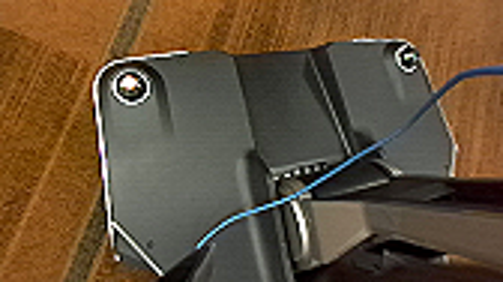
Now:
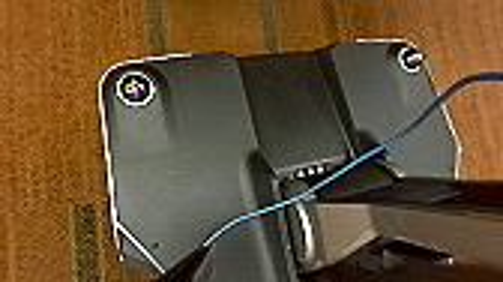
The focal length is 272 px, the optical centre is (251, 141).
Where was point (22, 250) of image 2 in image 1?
[9, 137]
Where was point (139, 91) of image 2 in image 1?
moved
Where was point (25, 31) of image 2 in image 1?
out of view
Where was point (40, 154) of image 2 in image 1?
[66, 62]
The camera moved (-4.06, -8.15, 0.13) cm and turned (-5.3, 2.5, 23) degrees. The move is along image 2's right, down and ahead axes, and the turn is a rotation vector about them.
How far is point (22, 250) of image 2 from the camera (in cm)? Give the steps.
Same point in image 1: (9, 137)
Lens distortion: small
Without the rotation = (9, 137) rotated by (5.3, -2.5, -23) degrees = (3, 212)
Parallax in y = 212 - 250 = -38 px
Pixels from centre = 212 - 141 = 71 px
Depth = (focal length * move down - pixels from centre * move ahead) / parallax = (272 * (-8.15) - 71 * 0.13) / (-38) = (-2216.8 - 9.23) / (-38) = -2226.03 / (-38) = 58.6 cm
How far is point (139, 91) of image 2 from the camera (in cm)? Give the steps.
Same point in image 1: it moved, so can't triangulate
Depth by eye ≈ 41.5 cm
